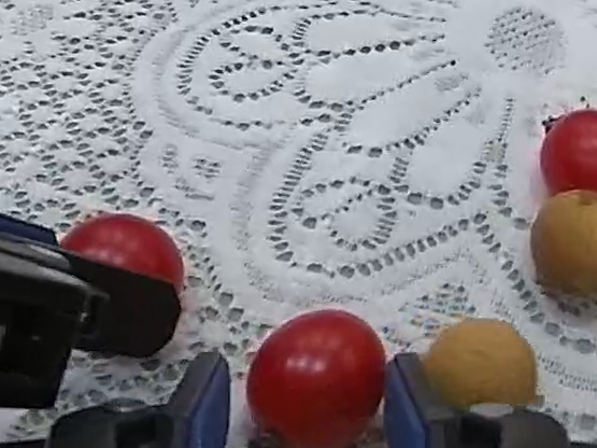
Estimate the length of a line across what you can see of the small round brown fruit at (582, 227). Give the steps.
Physical size ~ 2.6 cm
Opposite edges: (582, 190), (582, 295)
Apparent size = 295 - 190 = 105 px
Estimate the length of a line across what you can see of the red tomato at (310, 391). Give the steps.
Physical size ~ 2.9 cm
Opposite edges: (281, 436), (358, 318)
Apparent size = sqrt((358 - 281)**2 + (436 - 318)**2) = 141 px
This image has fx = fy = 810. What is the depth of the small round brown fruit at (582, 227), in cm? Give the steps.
Depth = focal length * physical size / apparent size = 810 * 2.6 / 105 = 20.1 cm
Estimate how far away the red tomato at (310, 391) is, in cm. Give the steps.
Depth = focal length * physical size / apparent size = 810 * 2.9 / 141 = 16.7 cm
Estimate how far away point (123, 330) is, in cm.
16.2
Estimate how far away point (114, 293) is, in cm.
15.8
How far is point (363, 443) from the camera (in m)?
0.176
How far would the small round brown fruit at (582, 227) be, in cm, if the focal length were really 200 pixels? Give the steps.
Depth = focal length * physical size / apparent size = 200 * 2.6 / 105 = 5.0 cm
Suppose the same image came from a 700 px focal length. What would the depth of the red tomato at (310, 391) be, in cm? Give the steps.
Depth = focal length * physical size / apparent size = 700 * 2.9 / 141 = 14.4 cm
